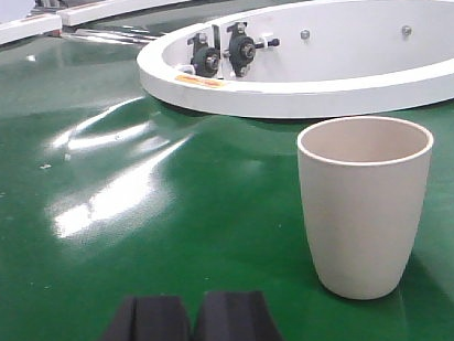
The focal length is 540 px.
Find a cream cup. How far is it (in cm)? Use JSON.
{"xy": [365, 205], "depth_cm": 30.9}
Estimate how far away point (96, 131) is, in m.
0.701
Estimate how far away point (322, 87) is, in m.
0.622
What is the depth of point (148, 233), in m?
0.458
